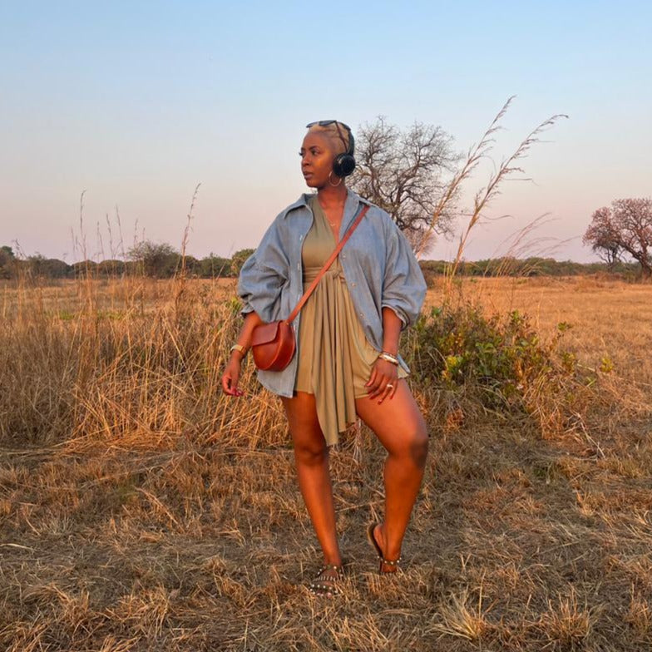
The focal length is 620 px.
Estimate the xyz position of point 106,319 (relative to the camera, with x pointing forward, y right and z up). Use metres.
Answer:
(5.28, -1.87, 0.05)

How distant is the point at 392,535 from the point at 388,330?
83cm

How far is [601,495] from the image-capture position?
335 cm

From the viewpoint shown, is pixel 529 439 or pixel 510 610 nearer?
pixel 510 610

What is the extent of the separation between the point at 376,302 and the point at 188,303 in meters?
3.40

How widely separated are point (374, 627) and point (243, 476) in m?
1.71

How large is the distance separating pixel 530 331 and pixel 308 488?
11.1 feet

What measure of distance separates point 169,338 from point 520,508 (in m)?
3.15

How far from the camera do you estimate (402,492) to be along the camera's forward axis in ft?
7.67

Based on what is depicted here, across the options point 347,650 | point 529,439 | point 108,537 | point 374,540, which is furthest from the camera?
point 529,439

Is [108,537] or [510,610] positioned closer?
[510,610]

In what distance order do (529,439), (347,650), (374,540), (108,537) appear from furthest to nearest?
(529,439)
(108,537)
(374,540)
(347,650)

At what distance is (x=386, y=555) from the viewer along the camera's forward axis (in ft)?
8.23

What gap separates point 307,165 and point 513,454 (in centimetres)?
267

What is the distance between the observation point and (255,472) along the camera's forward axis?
150 inches

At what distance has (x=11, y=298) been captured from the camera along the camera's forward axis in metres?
5.84

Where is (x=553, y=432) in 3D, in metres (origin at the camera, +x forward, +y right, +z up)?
(4.48, 1.65, -0.77)

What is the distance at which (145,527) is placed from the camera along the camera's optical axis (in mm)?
3131

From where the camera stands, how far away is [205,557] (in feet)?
9.04

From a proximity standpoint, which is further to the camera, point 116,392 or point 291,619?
point 116,392

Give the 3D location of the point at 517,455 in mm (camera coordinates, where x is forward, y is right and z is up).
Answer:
(4141, 1282, -865)

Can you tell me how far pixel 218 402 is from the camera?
452 cm

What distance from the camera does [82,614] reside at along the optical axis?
2242 millimetres
